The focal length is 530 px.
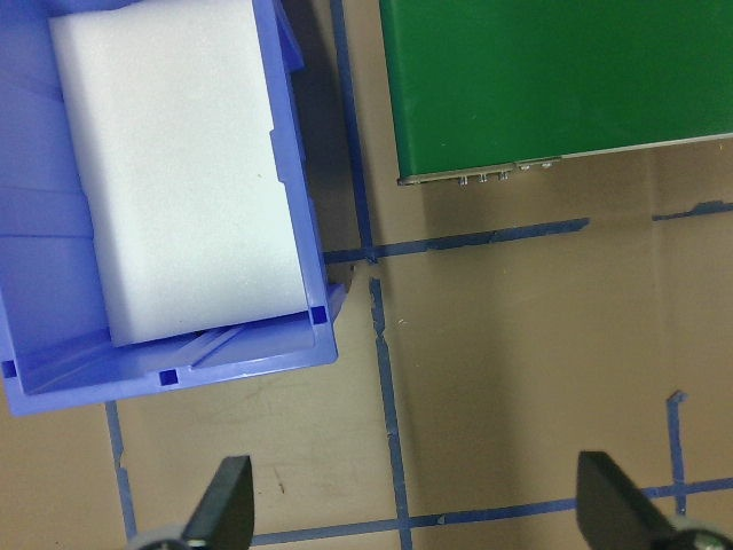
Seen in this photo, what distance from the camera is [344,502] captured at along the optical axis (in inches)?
18.24

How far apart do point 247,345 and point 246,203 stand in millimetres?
115

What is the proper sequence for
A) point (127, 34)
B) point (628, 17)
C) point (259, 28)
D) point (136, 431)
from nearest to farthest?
point (259, 28), point (628, 17), point (127, 34), point (136, 431)

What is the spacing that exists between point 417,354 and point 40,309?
280mm

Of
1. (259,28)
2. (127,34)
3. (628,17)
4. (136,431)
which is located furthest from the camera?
(136,431)

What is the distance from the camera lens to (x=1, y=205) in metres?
0.33

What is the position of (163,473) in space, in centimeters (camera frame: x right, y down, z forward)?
(-18.3, 17.5, 46.7)

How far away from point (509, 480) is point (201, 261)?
31.6 cm

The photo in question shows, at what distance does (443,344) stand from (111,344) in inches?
10.51

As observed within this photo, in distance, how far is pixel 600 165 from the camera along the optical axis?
43.4cm

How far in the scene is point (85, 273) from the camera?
39.7 cm

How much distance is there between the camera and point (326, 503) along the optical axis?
46.4 cm

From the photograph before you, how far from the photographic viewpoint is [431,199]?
0.44 meters

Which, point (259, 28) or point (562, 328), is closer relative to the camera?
point (259, 28)

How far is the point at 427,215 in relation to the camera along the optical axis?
442 mm

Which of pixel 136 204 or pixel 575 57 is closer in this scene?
pixel 575 57

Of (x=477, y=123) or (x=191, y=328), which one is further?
(x=191, y=328)

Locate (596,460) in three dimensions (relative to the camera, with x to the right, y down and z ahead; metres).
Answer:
(0.056, 0.046, 0.131)

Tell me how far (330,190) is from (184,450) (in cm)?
26.0

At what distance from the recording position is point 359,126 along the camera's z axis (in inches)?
17.23

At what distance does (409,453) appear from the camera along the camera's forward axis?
45.8cm

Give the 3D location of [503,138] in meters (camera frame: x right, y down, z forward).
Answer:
(0.092, -0.095, 0.368)

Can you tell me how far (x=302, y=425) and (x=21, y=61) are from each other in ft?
1.14
